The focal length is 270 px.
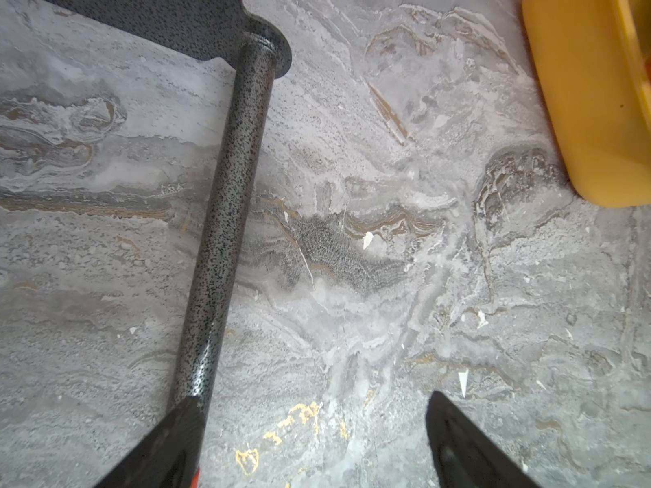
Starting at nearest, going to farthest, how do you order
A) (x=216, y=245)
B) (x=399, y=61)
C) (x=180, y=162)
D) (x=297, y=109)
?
1. (x=216, y=245)
2. (x=180, y=162)
3. (x=297, y=109)
4. (x=399, y=61)

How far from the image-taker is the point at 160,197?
162 millimetres

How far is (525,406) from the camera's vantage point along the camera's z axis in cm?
23.5

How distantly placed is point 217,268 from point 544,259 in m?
0.277

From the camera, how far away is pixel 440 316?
21.6 centimetres

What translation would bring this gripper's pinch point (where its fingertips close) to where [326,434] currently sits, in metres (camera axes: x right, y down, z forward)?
(0.004, 0.067, 0.086)

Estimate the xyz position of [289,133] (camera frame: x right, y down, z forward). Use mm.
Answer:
(-25, -71, 190)

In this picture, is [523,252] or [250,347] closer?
[250,347]

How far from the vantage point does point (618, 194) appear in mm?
238

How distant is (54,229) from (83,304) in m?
0.042

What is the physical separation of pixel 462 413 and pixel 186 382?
0.412 feet

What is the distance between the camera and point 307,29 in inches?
7.91

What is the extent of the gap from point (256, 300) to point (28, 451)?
0.436ft

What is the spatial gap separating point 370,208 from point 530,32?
222 millimetres

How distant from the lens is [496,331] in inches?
9.11

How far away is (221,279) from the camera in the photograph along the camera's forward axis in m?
0.142

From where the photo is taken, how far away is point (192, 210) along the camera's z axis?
16.7 centimetres

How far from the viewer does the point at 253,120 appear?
152 millimetres

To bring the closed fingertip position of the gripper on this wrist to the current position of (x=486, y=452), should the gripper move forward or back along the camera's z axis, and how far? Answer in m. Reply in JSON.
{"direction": "back", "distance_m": 0.026}

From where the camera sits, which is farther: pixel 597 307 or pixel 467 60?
pixel 597 307

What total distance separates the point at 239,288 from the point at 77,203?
0.328 ft

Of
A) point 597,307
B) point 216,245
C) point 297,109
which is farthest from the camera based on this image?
point 597,307

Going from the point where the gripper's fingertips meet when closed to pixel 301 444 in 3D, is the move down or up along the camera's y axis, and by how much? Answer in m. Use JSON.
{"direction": "down", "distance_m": 0.070}

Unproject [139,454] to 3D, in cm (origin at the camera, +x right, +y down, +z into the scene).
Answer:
(-4.7, 4.9, 6.6)

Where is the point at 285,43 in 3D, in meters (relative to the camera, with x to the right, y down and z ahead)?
(-0.024, -0.107, 0.157)

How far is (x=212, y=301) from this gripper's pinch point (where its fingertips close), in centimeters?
7.5
